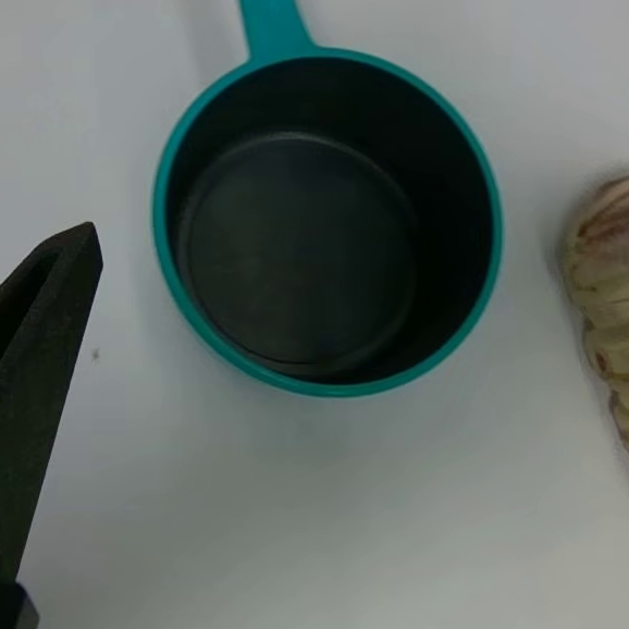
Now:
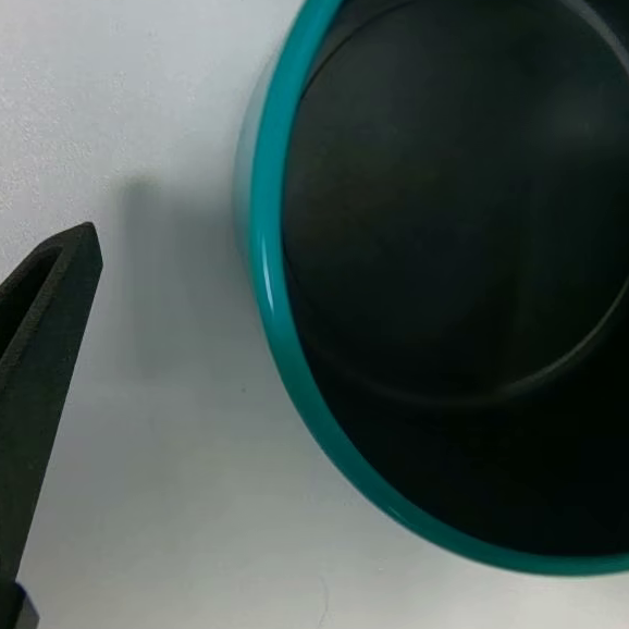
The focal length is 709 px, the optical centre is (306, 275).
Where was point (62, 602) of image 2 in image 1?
[134, 568]
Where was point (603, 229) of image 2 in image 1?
[390, 250]
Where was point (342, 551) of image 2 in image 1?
[303, 493]
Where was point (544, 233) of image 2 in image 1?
[356, 262]
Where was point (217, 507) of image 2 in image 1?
[214, 481]
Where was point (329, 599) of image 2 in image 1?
[305, 528]
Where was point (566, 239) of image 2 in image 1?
[370, 262]
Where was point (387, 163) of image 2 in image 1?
[252, 250]
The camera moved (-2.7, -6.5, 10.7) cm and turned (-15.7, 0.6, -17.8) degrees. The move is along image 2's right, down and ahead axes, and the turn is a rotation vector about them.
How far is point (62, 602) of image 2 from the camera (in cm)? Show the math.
In image 1: (134, 568)
Lens distortion: small
With the camera's turn undone = (134, 568) rotated by (15.7, -0.6, 17.8) degrees = (89, 300)
Shift in y = 300 - 602 = -302 px
Pixels from centre = 300 - 275 = 25 px
Depth = (focal length * move down - pixels from centre * move ahead) / shift = (709 * (-6.5) - 25 * 10.7) / (-302) = (-4608.5 - 267.5) / (-302) = -4876 / (-302) = 16.1 cm
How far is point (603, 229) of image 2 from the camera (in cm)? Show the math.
In image 1: (390, 250)
Lens distortion: small
With the camera's turn undone = (390, 250) rotated by (15.7, -0.6, 17.8) degrees = (421, 80)
Shift in x = 421 - 603 = -182 px
Pixels from centre = 421 - 306 = 115 px
Depth = (focal length * move right - pixels from centre * move ahead) / shift = (709 * (-2.7) - 115 * 10.7) / (-182) = (-1914.3 - 1230.5) / (-182) = -3144.8 / (-182) = 17.3 cm
